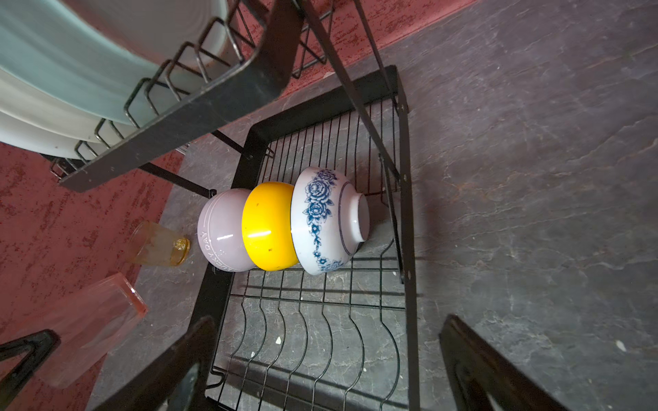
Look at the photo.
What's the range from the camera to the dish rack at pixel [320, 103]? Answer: ~37.2 centimetres
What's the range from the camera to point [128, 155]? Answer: ~15.1 centimetres
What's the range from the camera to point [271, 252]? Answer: ~26.2 centimetres
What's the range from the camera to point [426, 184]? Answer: ~29.0 centimetres
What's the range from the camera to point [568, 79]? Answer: ~25.3 centimetres
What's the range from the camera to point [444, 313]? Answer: ~23.0 centimetres
